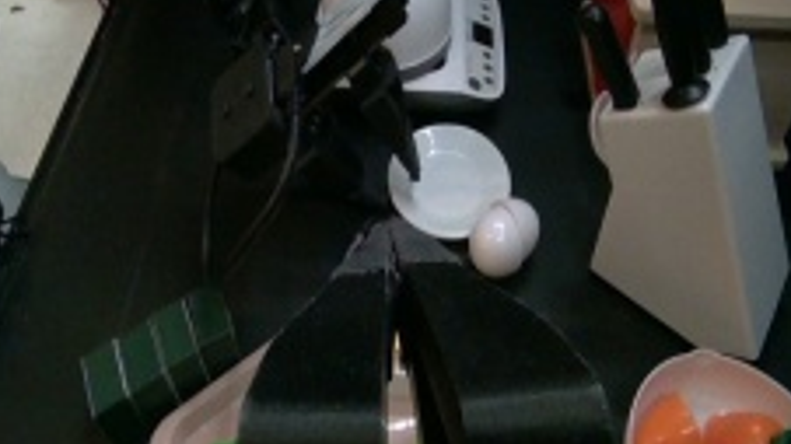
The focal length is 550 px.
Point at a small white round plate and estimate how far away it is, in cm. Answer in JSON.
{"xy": [463, 173], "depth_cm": 44.8}
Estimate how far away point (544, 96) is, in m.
0.505
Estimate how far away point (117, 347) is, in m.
0.343
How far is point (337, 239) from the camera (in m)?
0.431
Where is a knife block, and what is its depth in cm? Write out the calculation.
Location: (691, 228)
Edge pixels: (610, 197), (775, 197)
Apparent size = 775 - 610 = 165 px
Real size ≈ 9.9 cm
Distance from the camera = focal length · real size / apparent size = 550 · 9.9 / 165 = 33.0 cm
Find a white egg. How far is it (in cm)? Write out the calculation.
Location: (502, 239)
Edge pixels: (470, 237), (537, 237)
Apparent size = 537 - 470 = 67 px
Real size ≈ 4.6 cm
Distance from the camera = focal length · real size / apparent size = 550 · 4.6 / 67 = 37.8 cm
